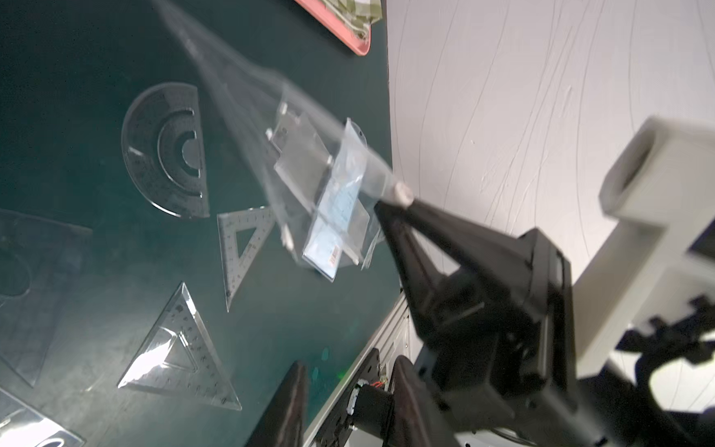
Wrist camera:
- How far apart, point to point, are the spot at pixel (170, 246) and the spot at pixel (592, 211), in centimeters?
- Around 62.8 cm.
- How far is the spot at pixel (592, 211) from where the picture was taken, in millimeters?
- Around 496 mm.
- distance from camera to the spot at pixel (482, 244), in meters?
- Around 0.140 m.
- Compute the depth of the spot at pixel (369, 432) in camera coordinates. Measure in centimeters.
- Around 43.0 cm.
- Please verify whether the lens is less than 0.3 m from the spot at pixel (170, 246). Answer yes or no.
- Yes.
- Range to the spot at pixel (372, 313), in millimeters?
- Around 533 mm.
